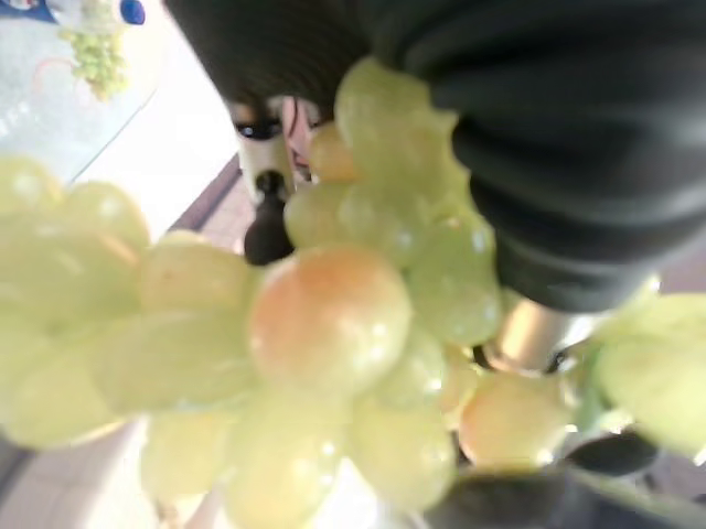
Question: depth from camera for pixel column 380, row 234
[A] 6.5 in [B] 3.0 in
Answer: B

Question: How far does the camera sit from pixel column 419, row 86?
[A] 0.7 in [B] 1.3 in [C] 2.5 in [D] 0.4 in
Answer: C

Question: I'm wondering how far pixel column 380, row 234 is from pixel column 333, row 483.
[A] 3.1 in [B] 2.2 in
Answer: B

